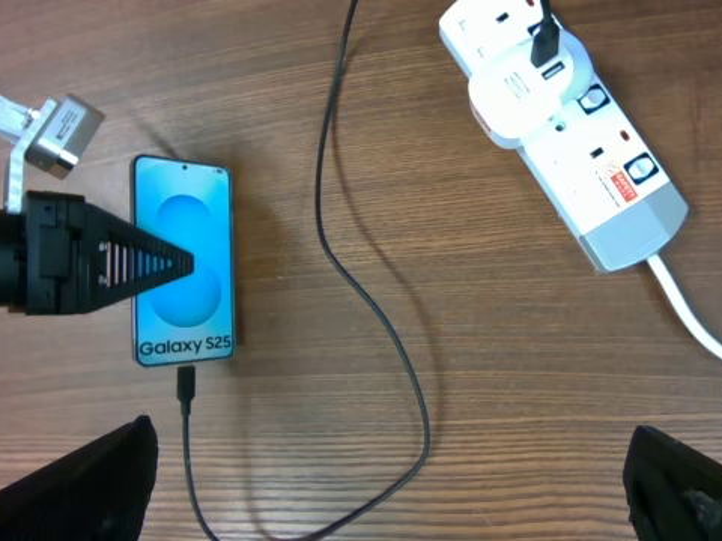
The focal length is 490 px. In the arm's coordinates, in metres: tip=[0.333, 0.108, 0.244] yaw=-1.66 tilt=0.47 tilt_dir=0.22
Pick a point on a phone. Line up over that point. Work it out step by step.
Phone: at (182, 313)
Going straight down, the gripper lands at: (447, 326)
Error right in the image ≈ -0.186 m
Error up in the image ≈ 0.007 m
Image right, in the arm's axes = (cos(yaw), sin(yaw)) = (cos(-1.66), sin(-1.66)) = (-0.089, -0.996)
Image up, in the arm's axes = (-sin(yaw), cos(yaw)) = (0.996, -0.089)
Move = error right × image right + error up × image up = -0.186 × (-0.089, -0.996) + 0.007 × (0.996, -0.089) = (0.024, 0.185) m
Target = tip + move = (0.333, 0.108) + (0.024, 0.185) = (0.357, 0.293) m
Length of the move = √(0.024² + 0.185²) = 0.187 m
Lined up to begin with (within 0.02 m)? 0.187 ≥ 0.02, so no
